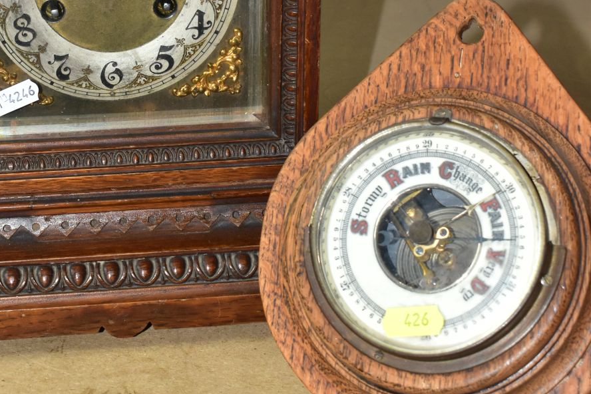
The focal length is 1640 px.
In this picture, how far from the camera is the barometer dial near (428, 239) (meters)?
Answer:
The estimated depth of the barometer dial near (428, 239) from the camera is 0.791 meters.
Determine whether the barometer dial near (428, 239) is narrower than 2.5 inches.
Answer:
No.
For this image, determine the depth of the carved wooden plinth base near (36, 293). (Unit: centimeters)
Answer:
Measured from the camera, the carved wooden plinth base near (36, 293) is 86.0 centimeters away.
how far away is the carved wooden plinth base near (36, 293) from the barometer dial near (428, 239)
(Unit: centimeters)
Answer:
Between the barometer dial near (428, 239) and the carved wooden plinth base near (36, 293), the distance is 21.1 centimeters.
